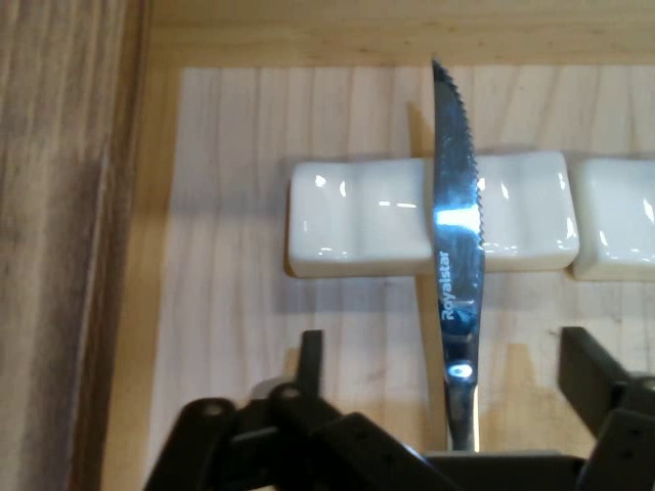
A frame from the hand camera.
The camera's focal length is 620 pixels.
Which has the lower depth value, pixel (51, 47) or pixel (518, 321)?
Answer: pixel (51, 47)
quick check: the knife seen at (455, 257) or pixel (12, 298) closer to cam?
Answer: pixel (12, 298)
